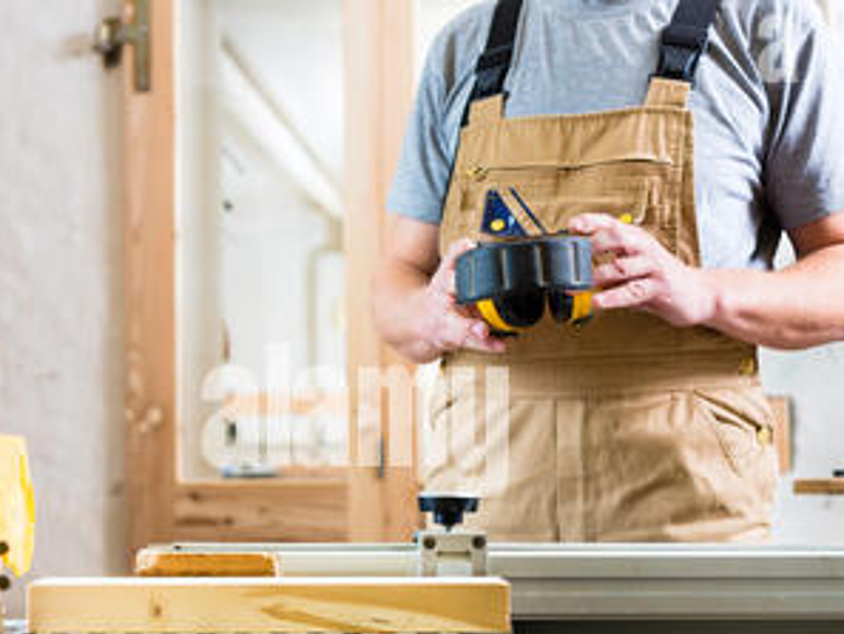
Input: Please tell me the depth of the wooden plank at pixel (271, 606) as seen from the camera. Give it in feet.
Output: about 5.6 ft
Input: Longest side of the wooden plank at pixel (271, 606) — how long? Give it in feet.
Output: about 1.6 ft
